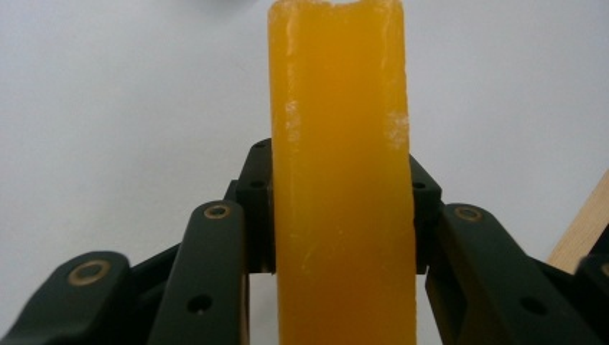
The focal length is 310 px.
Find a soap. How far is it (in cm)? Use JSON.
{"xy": [336, 53], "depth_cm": 7.5}
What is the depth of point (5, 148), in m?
0.18
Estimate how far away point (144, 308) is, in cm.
6.4
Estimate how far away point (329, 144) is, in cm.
7.5
